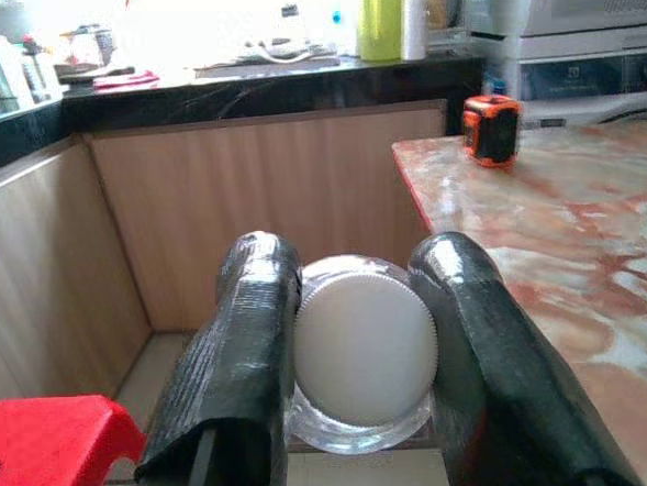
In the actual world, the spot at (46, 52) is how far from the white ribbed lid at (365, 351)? 1611 mm
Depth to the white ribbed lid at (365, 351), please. 80 mm
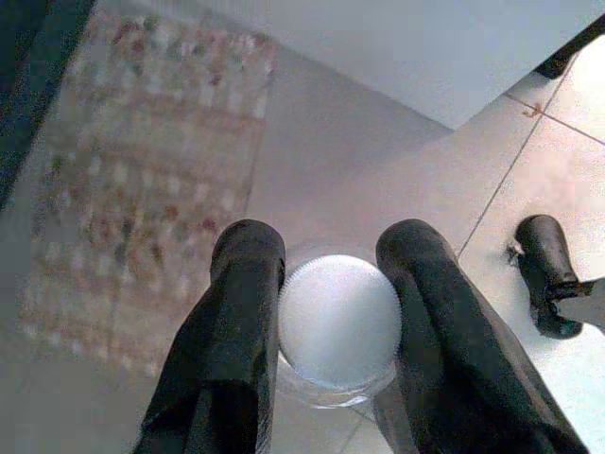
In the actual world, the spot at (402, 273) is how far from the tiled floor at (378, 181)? 562 mm
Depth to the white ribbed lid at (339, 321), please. 81 mm
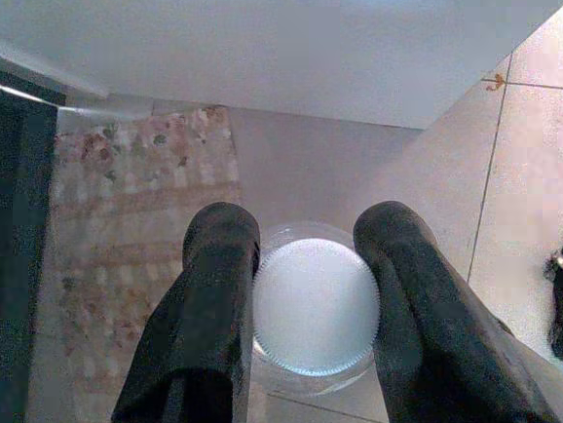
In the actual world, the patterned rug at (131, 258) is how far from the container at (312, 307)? 703 mm
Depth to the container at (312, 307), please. 82 mm
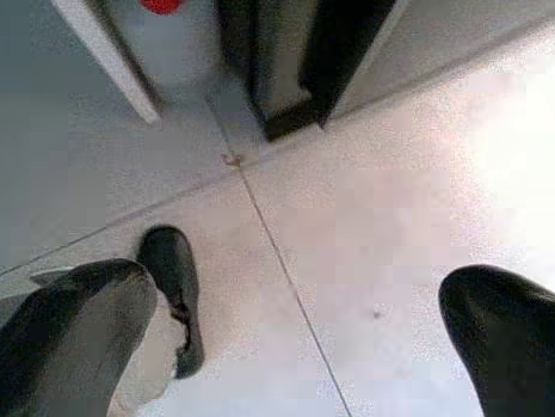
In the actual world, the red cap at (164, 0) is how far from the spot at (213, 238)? 318 mm
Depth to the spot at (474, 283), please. 93 mm
